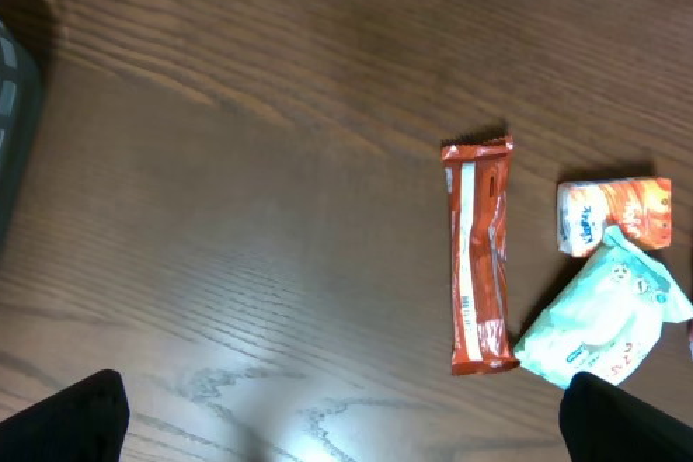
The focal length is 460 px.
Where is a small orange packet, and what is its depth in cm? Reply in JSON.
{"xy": [627, 204], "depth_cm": 32.6}
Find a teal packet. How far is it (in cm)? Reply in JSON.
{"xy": [594, 334], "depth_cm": 32.7}
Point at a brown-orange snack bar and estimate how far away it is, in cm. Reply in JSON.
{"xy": [477, 163], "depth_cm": 33.7}
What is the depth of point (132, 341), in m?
0.359
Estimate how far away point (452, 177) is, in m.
0.343
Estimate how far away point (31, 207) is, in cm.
34.8
